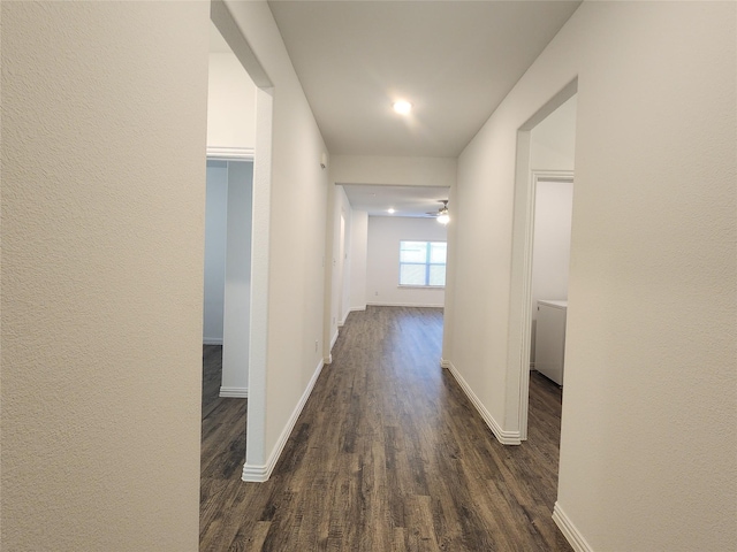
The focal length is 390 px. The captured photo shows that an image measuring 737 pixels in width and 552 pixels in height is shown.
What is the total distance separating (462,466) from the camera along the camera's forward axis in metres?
2.45

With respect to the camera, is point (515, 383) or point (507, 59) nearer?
point (507, 59)

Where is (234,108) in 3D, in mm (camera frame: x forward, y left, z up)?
(2688, 926, 1156)

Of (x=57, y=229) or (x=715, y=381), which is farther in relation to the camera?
(x=715, y=381)

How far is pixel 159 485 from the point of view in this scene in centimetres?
106

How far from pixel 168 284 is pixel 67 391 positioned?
0.40m

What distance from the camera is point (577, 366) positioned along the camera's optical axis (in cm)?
178

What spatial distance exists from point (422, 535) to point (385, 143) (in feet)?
11.5

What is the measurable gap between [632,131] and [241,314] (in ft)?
9.93

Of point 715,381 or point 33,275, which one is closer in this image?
point 33,275

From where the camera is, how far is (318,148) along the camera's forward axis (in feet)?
12.3

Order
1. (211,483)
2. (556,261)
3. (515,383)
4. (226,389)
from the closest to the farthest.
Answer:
(211,483) → (515,383) → (226,389) → (556,261)

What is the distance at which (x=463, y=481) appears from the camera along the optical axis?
227cm

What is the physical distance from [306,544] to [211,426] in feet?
4.87

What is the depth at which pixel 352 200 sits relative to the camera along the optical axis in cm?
805

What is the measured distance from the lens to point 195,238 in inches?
48.3

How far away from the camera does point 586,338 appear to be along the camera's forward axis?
1706 millimetres

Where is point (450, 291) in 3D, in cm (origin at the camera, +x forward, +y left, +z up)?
(475, -100, -19)

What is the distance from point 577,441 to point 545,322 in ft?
9.45

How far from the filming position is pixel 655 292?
1.28 metres

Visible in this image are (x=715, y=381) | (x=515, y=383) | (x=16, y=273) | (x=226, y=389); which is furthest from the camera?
(x=226, y=389)

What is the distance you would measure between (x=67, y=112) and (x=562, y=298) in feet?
16.5

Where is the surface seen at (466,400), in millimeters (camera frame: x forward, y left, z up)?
(3672, -928, -1178)
